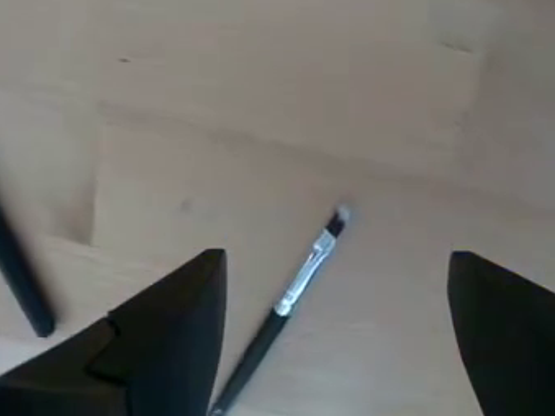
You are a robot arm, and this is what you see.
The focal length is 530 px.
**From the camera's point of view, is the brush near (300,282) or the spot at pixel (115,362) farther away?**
brush near (300,282)

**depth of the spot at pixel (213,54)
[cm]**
13.9

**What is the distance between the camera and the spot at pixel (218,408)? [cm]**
18.7

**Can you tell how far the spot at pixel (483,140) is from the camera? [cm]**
13.3

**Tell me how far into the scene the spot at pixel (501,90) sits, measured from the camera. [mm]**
128

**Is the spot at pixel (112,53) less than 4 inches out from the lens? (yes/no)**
No.

